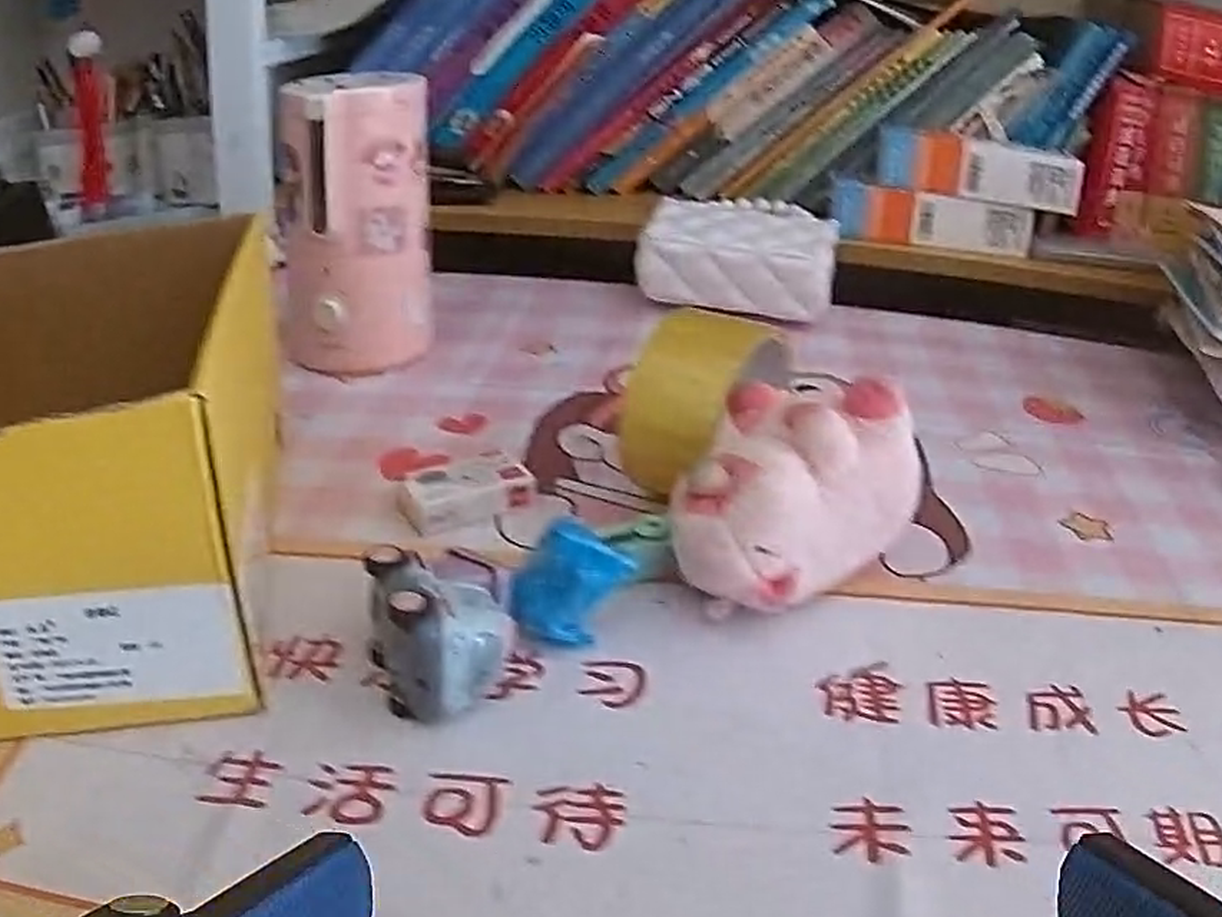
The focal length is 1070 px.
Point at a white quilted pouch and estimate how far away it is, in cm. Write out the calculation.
Position in the image: (738, 257)
Edge pixels: (638, 240), (835, 271)
Apparent span = sqrt((835 - 638)^2 + (271 - 240)^2) = 199 px
Physical span ≈ 12.4 cm
Depth = focal length * physical span / apparent span = 1070 * 12.4 / 199 = 66.7 cm
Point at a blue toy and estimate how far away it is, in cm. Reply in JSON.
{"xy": [570, 576], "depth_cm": 36.6}
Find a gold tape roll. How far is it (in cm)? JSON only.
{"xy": [692, 397], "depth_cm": 41.9}
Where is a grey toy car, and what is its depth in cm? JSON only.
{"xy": [437, 634], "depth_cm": 32.1}
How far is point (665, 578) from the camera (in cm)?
41.9
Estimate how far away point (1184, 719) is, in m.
0.368
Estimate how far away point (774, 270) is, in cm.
64.0
